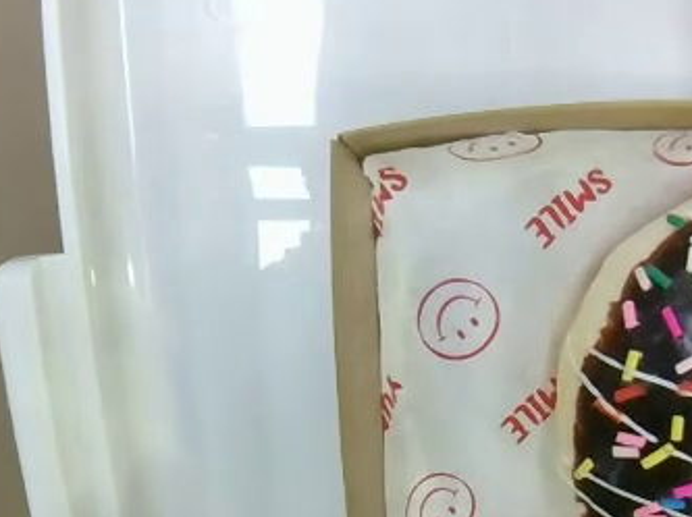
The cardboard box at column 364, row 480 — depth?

159 millimetres.

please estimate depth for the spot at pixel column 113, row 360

151 millimetres.

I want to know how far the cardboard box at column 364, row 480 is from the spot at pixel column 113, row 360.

60 millimetres.

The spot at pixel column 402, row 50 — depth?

152 millimetres.

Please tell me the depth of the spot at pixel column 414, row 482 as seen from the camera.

165 millimetres.

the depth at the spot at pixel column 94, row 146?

148 millimetres.

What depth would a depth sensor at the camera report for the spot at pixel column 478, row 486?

165 millimetres.

